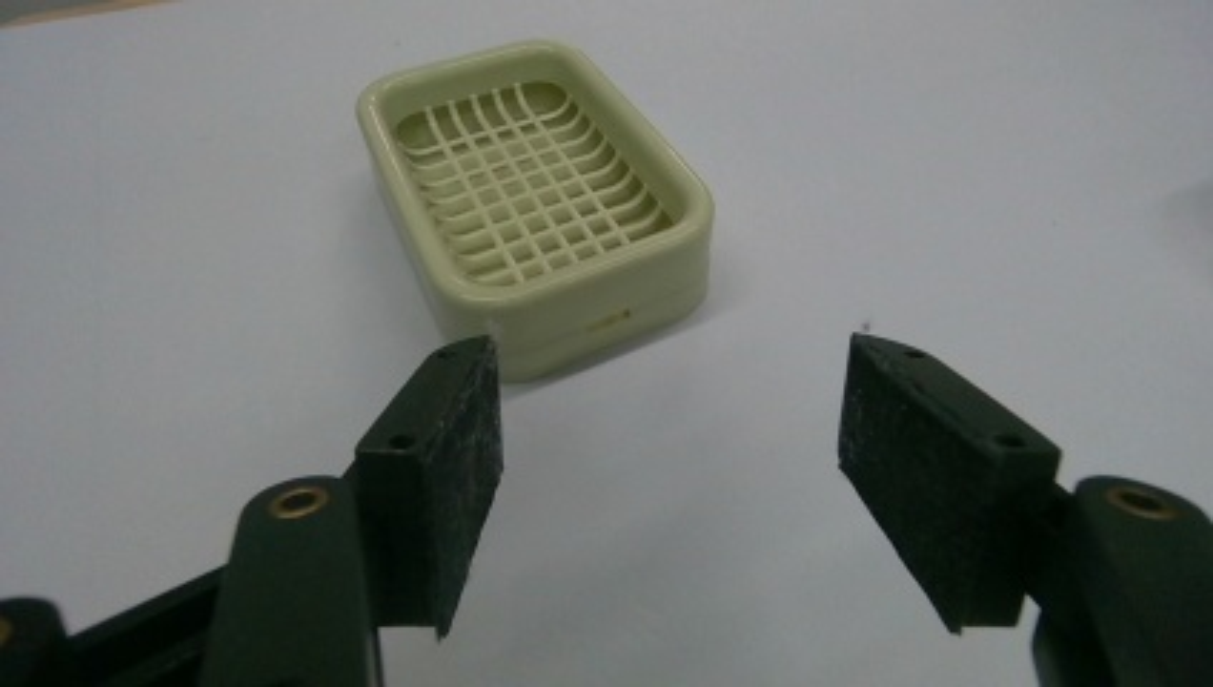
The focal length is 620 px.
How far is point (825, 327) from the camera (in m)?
0.194
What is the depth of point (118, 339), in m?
0.191
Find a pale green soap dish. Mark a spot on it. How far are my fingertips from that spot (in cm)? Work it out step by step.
Where the fingertips would meet: pixel (659, 385), depth ≈ 11.4 cm
Pale green soap dish: pixel (550, 204), depth ≈ 21.1 cm
Ahead = object depth - fingertip depth = 21.1 - 11.4 = 9.7 cm
Right of the fingertips ≈ -2.9 cm
Down from the fingertips ≈ -5.5 cm
Distance = √(ahead² + right² + down²) = √(9.7² + (-2.9)² + (-5.5)²) = 11.5 cm
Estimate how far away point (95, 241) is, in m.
0.217
